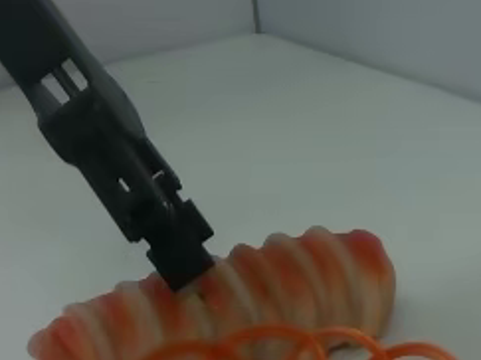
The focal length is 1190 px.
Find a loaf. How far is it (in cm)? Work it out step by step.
Position in the image: (270, 291)
Opposite edges: (28, 350), (394, 270)
Apparent size = √((394 - 28)² + (350 - 270)²) = 375 px
Actual size ≈ 14.4 cm
Depth = focal length × actual size / apparent size = 1190 × 14.4 / 375 = 45.7 cm
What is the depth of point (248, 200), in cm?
63.5
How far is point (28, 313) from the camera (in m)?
0.536
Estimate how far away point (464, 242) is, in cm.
55.8
